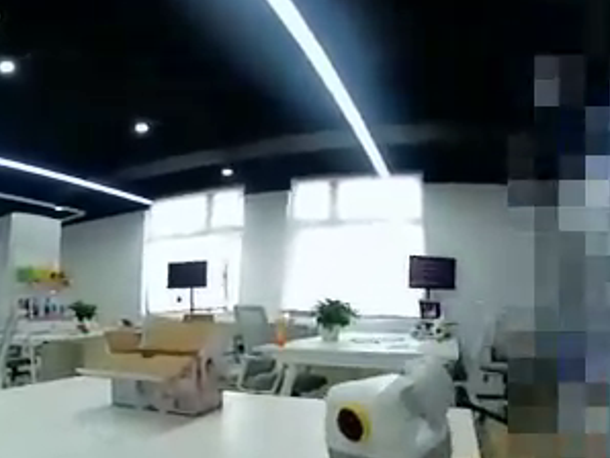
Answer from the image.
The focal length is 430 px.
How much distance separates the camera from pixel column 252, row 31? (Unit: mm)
2959

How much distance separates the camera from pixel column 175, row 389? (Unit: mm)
812

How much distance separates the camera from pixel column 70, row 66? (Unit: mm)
3000

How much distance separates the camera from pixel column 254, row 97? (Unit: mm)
3919

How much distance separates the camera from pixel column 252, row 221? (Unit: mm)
5569

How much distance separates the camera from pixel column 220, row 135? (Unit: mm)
4685

